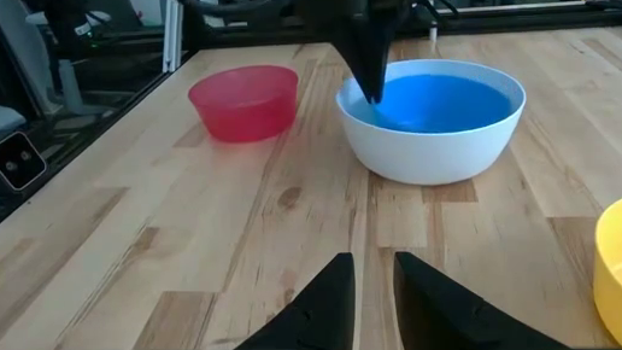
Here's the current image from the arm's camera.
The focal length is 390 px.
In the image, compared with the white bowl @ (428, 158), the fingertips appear lower.
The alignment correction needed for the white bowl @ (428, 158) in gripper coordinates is 0.061 meters to the right and 0.021 meters down.
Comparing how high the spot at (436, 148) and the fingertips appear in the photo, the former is higher.
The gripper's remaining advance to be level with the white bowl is 0.201 meters.
